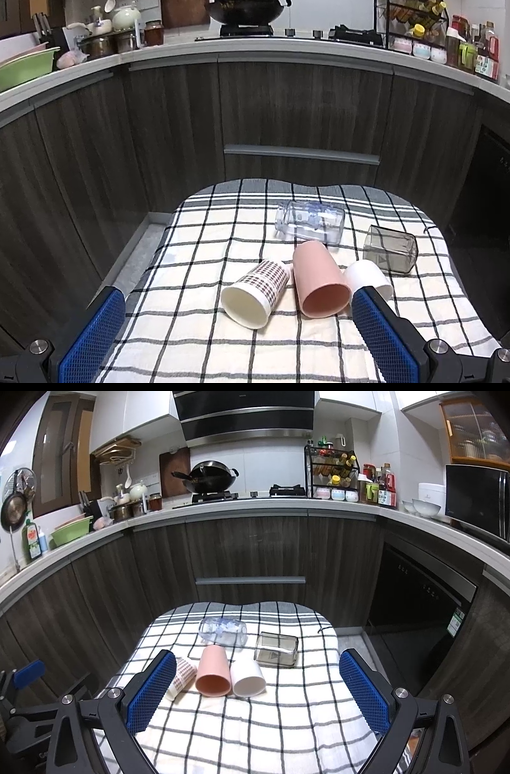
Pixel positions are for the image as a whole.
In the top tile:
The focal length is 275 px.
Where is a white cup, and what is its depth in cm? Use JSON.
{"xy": [258, 292], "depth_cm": 33.6}
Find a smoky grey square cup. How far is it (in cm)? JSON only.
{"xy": [392, 249], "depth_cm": 42.7}
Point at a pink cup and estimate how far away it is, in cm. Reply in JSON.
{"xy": [320, 281], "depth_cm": 34.0}
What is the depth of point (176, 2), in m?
1.12
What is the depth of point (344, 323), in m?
0.35
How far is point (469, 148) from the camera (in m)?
0.77
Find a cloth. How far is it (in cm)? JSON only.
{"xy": [242, 377], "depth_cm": 29.7}
